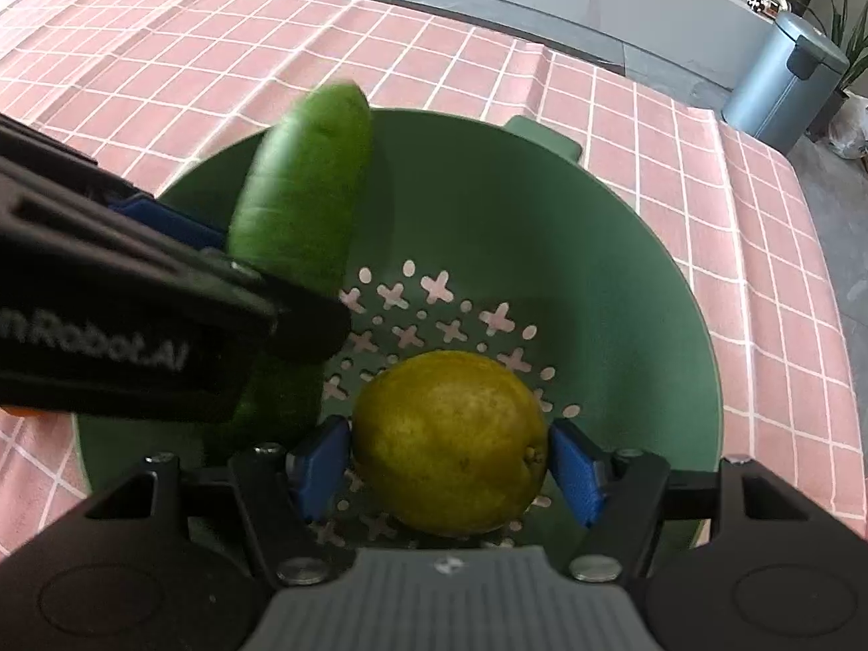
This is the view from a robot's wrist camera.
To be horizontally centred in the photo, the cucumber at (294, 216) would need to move right.
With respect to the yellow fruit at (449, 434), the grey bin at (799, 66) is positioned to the right in the frame.
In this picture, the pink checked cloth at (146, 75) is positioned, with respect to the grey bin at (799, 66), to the left.
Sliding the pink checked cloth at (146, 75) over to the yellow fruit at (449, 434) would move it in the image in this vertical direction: down.
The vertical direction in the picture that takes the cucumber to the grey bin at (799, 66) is up.
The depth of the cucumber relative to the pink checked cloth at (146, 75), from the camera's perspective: closer.
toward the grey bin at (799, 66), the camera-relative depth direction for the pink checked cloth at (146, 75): farther
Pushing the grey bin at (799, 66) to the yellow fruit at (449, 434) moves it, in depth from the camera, closer
